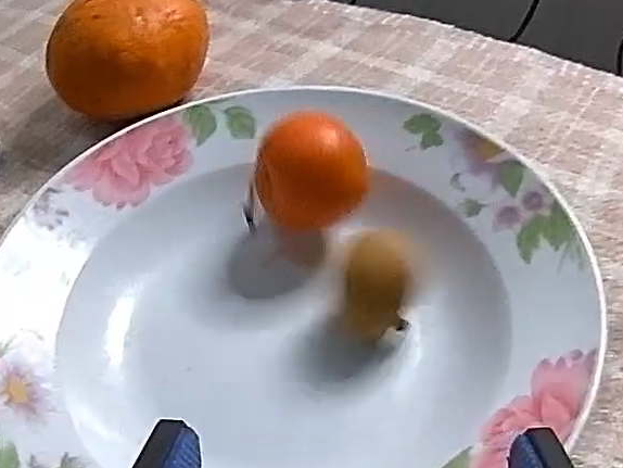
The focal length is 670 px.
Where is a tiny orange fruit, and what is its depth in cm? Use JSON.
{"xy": [310, 168], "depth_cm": 19.5}
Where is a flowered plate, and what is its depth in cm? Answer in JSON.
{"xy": [129, 301], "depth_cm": 20.1}
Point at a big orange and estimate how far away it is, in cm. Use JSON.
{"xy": [129, 46], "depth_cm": 24.2}
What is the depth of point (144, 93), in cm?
25.5
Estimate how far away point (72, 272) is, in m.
0.20
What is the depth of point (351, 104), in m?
0.23
